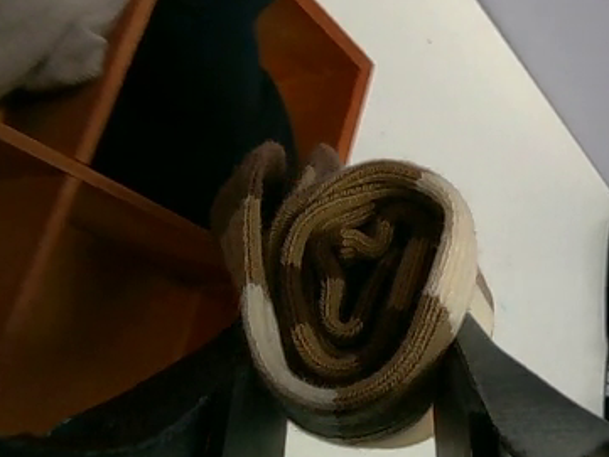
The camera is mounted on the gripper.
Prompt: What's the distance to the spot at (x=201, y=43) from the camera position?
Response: 0.180 m

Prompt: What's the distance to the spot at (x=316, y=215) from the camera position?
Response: 0.125 m

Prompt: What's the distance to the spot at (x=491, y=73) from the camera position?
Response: 0.428 m

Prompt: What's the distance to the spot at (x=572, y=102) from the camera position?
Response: 0.505 m

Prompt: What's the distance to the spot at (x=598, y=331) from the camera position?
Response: 0.622 m

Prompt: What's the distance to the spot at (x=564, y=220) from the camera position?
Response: 0.541 m

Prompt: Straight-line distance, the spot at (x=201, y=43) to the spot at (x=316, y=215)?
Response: 0.078 m

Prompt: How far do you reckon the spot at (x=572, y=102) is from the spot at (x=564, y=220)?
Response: 0.101 m

